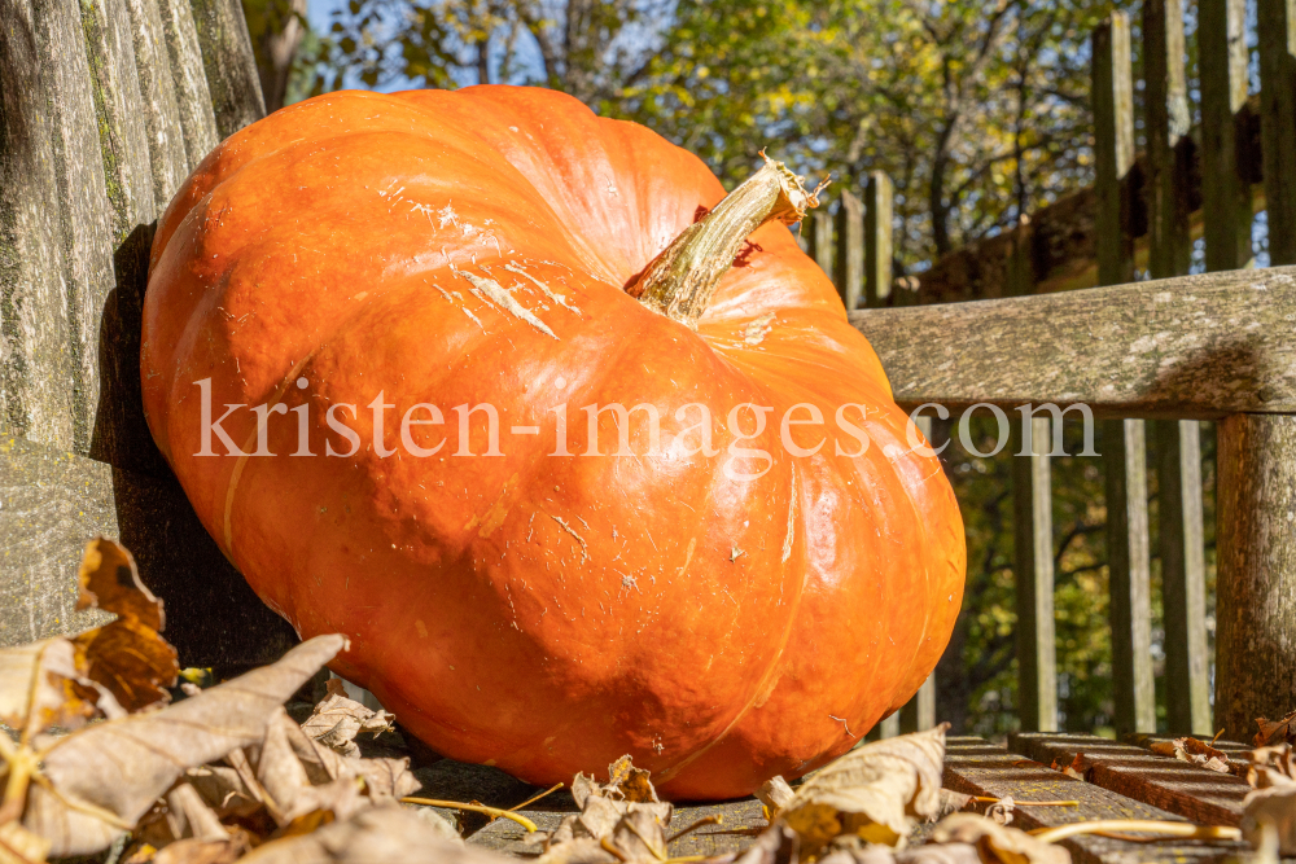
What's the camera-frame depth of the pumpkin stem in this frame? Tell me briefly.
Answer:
Roughly 23.8 inches from the viewpoint.
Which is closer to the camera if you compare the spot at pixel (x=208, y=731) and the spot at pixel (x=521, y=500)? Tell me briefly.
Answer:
It looks like the spot at pixel (x=208, y=731) is nearer.
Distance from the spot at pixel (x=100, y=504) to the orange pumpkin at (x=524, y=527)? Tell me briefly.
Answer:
Around 7.4 inches, point to point.
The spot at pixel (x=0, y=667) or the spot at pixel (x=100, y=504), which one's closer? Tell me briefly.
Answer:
The spot at pixel (x=0, y=667), by the look of it.
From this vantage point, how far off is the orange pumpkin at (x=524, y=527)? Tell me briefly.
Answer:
The orange pumpkin at (x=524, y=527) sits about 19.7 inches away.
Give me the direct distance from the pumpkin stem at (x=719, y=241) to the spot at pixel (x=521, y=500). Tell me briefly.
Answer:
6.7 inches or so.
